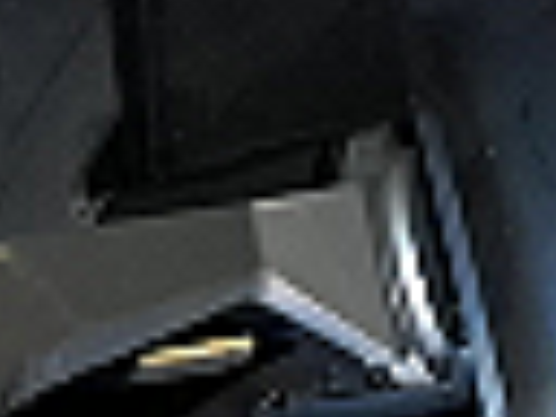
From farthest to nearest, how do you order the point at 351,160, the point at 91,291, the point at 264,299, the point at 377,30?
the point at 377,30 → the point at 351,160 → the point at 264,299 → the point at 91,291

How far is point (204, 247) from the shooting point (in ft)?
0.70

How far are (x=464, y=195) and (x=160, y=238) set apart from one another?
0.23 meters

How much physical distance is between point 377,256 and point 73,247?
0.17m

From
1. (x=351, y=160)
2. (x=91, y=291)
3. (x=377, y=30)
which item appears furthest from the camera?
(x=377, y=30)

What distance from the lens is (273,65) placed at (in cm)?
47.2

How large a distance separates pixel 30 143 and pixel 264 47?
17.2cm

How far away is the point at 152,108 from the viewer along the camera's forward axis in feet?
1.64

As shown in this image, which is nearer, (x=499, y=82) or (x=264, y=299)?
(x=264, y=299)

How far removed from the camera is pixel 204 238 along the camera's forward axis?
0.706ft

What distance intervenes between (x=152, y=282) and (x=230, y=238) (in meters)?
0.04

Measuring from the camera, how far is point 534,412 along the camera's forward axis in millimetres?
368

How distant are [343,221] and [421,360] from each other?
0.08 m

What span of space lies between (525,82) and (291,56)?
0.489 ft

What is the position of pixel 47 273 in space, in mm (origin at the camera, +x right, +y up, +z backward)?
(-47, -13, -158)

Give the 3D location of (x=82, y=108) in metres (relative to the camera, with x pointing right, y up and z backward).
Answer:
(-0.128, 0.066, -0.495)

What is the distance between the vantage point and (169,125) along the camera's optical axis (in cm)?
49.6

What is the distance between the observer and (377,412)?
1.418ft

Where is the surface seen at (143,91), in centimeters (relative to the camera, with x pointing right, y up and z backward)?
(-8.9, 7.8, -49.9)

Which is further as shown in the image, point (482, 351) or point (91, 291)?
point (482, 351)

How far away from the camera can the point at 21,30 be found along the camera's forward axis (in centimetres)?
52.1

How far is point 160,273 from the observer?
0.19 m

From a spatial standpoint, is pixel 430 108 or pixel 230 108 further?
pixel 230 108
